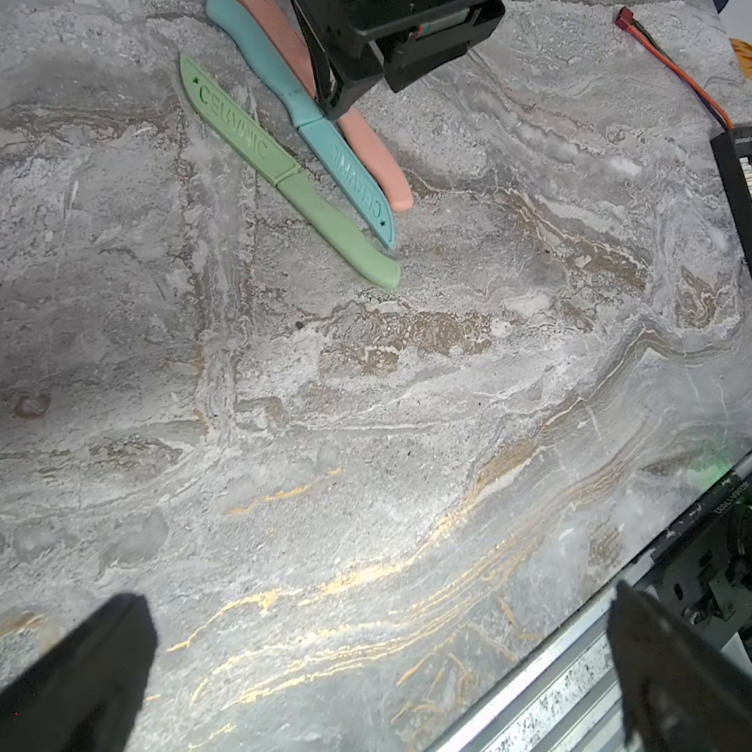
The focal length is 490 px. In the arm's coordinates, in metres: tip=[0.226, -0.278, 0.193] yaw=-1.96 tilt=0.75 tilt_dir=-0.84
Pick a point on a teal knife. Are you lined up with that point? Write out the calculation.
Teal knife: pixel (226, 12)
Where the gripper would land if lowered vertically: (253, 511)
Offset right in the picture ≈ -0.030 m
Offset up in the picture ≈ 0.265 m
Picture right, in the arm's axes = (cos(yaw), sin(yaw)) = (cos(-1.96), sin(-1.96)) = (-0.379, -0.925)
Picture up, in the arm's axes = (-sin(yaw), cos(yaw)) = (0.925, -0.379)
Move = offset right × picture right + offset up × picture up = -0.030 × (-0.379, -0.925) + 0.265 × (0.925, -0.379) = (0.256, -0.073) m
Goal = tip + move = (0.226, -0.278) + (0.256, -0.073) = (0.482, -0.351) m
Distance to move = √(0.256² + (-0.073)²) = 0.266 m
Lined up (within 0.02 m)? 0.266 ≥ 0.02, so no
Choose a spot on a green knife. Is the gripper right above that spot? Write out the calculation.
Green knife: pixel (245, 135)
Where the gripper would land if lowered vertically: (253, 511)
Offset right in the picture ≈ -0.015 m
Offset up in the picture ≈ 0.196 m
Picture right, in the arm's axes = (cos(yaw), sin(yaw)) = (cos(-1.96), sin(-1.96)) = (-0.379, -0.925)
Picture up, in the arm's axes = (-sin(yaw), cos(yaw)) = (0.925, -0.379)
Move = offset right × picture right + offset up × picture up = -0.015 × (-0.379, -0.925) + 0.196 × (0.925, -0.379) = (0.187, -0.060) m
Goal = tip + move = (0.226, -0.278) + (0.187, -0.060) = (0.413, -0.338) m
Distance to move = √(0.187² + (-0.060)²) = 0.196 m
Lined up (within 0.02 m)? 0.196 ≥ 0.02, so no
